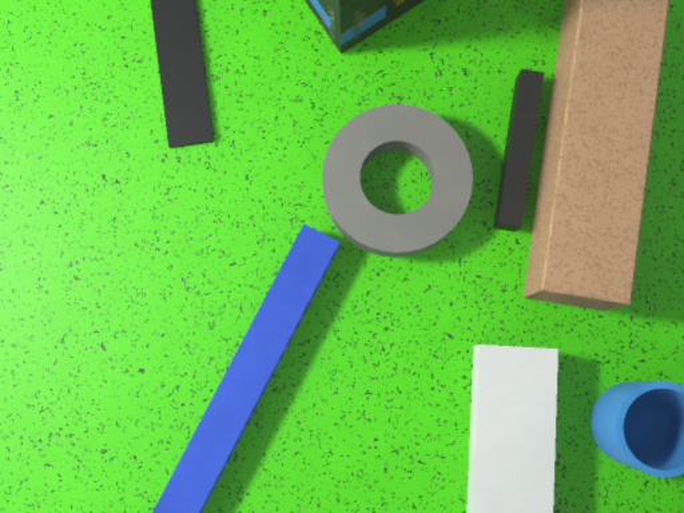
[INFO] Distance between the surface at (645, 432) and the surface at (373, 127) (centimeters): 17.5
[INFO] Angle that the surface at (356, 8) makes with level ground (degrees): 90
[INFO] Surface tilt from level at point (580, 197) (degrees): 0
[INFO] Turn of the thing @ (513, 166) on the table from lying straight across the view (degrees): 81
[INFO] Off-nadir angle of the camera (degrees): 7
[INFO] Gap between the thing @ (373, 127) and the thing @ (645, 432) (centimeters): 9.6
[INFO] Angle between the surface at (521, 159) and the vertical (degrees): 90
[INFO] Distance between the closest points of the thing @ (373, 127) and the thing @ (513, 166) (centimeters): 1.4
